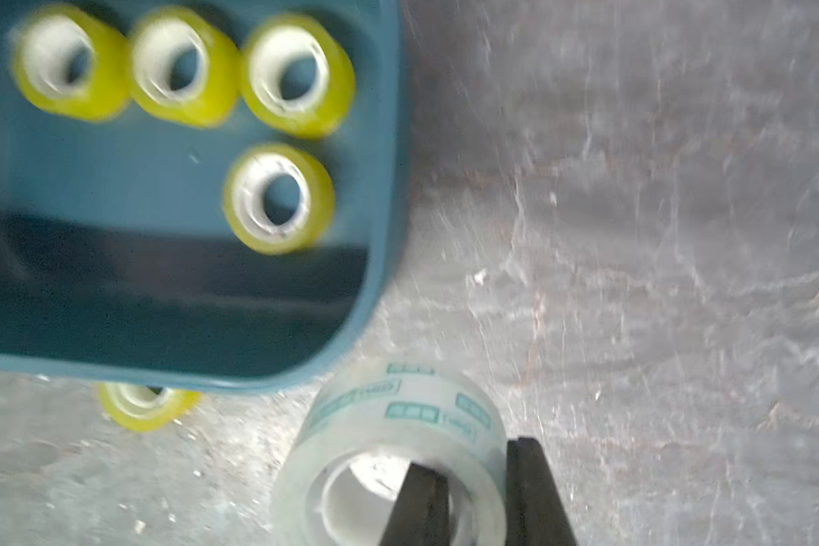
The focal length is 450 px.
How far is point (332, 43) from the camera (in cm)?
20.3
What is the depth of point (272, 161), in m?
0.21
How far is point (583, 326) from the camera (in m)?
0.21
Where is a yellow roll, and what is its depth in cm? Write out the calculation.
Position in the image: (174, 31)
Endpoints: (131, 61), (236, 71)
Span in the image = √((236 − 131)² + (71 − 61)²) = 105 px
Physical span ≈ 4.8 cm
Depth = focal length × physical span / span in the image = 450 × 4.8 / 105 = 20.6 cm
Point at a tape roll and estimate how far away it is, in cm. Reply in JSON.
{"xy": [71, 54], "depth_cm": 23.4}
